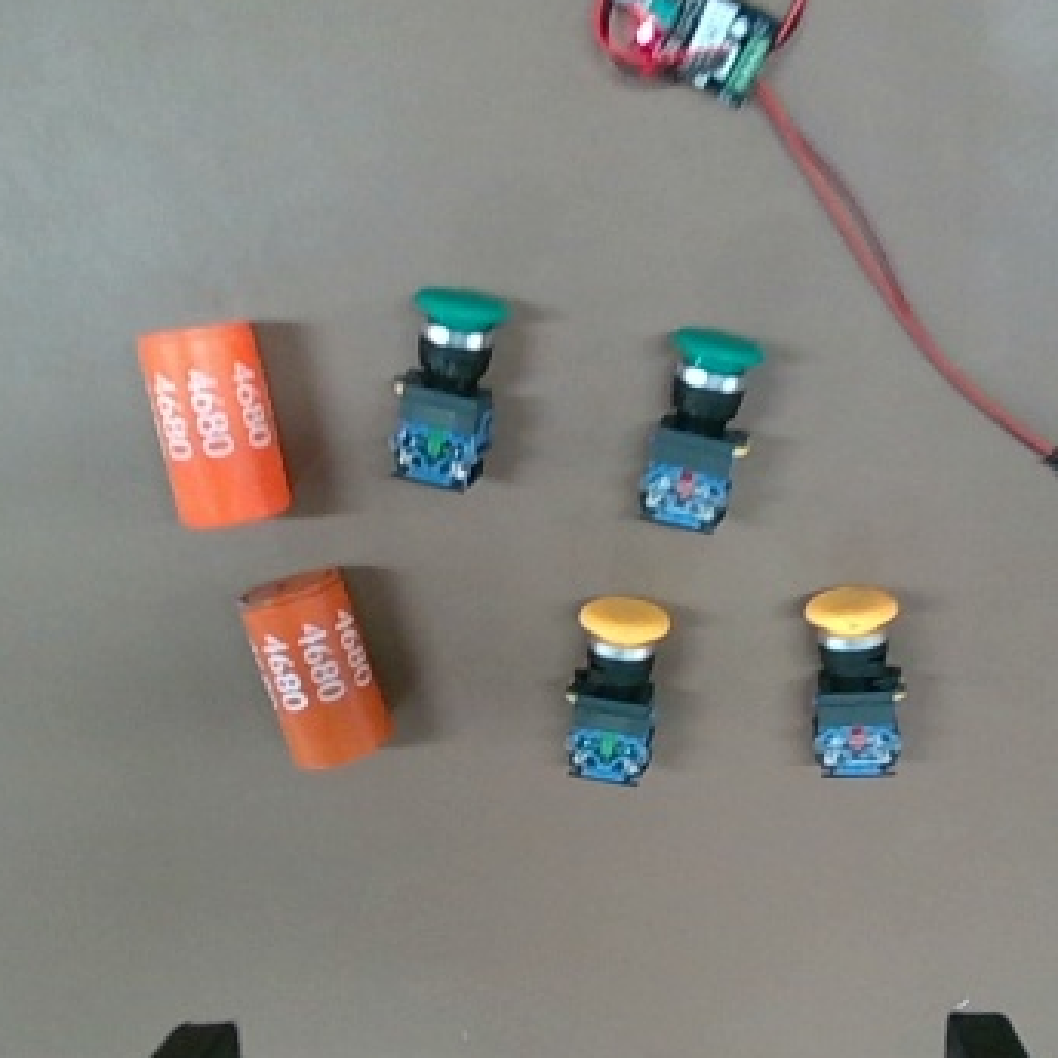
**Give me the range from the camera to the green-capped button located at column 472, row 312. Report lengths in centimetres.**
47.3 centimetres

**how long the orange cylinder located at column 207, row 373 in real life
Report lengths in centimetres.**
7.9 centimetres

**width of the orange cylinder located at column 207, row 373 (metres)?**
0.045 metres

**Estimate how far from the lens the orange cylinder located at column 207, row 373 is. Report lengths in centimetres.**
47.9 centimetres

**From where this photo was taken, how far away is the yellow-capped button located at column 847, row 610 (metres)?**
0.500 metres

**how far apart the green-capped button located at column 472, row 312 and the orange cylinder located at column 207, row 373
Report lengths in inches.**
4.4 inches

